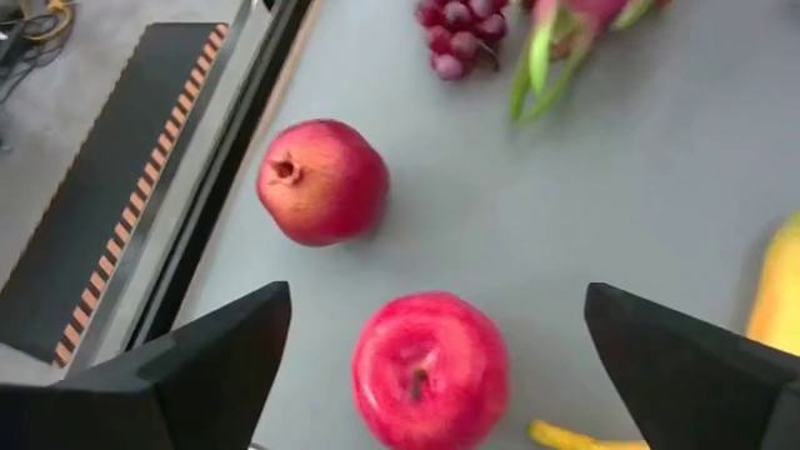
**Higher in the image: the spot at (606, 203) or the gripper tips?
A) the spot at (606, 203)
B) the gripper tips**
A

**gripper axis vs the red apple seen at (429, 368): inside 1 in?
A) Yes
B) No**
B

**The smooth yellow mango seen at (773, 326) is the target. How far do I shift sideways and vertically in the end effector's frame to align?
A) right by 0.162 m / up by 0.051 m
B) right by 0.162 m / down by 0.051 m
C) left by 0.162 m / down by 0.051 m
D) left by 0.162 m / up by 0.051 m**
B

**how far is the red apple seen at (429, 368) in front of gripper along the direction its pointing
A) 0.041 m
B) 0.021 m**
A

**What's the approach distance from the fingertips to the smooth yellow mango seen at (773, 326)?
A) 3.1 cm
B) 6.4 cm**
B

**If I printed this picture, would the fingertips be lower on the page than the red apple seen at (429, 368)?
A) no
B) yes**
A

